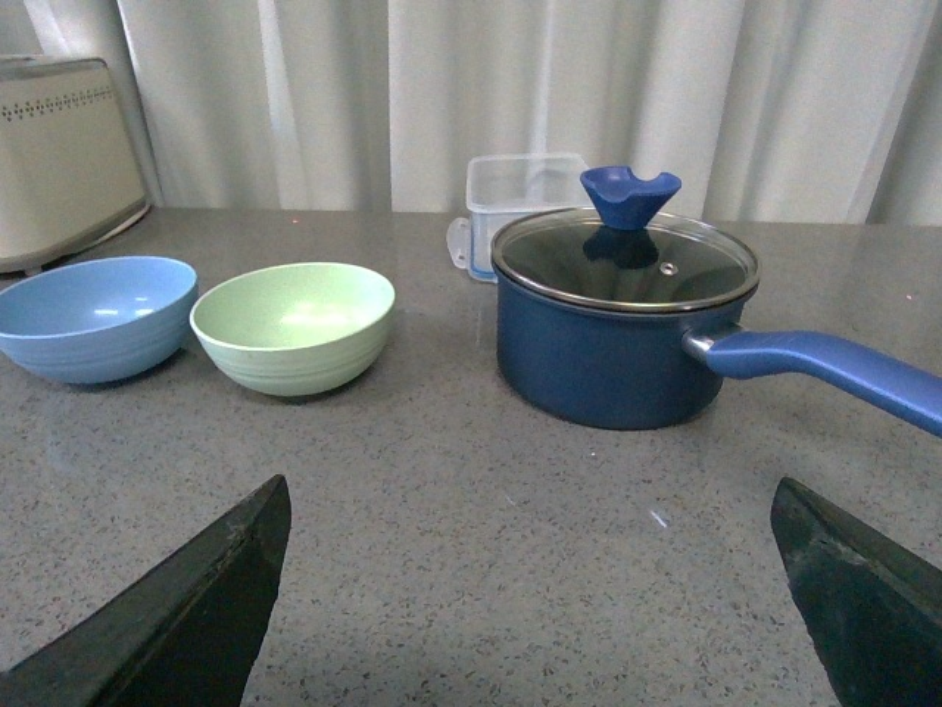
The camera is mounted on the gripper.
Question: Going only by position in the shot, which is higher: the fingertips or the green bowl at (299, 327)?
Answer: the green bowl at (299, 327)

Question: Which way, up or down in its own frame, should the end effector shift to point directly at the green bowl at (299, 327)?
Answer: down

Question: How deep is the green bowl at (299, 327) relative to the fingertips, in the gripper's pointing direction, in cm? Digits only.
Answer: 32.2

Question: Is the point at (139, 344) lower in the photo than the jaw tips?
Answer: no

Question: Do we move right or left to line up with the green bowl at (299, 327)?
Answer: left

